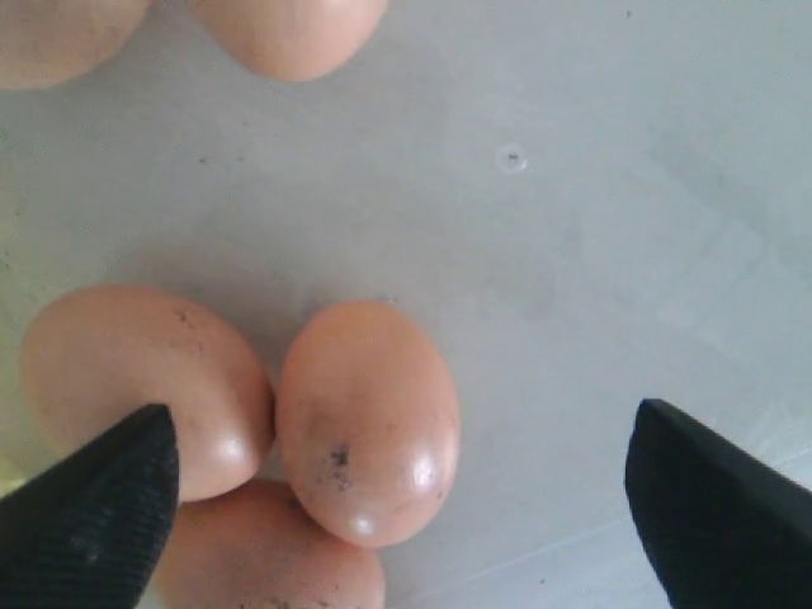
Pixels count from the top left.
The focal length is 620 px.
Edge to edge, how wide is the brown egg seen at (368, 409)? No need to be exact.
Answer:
Around 4cm
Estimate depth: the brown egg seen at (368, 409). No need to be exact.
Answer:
Around 12cm
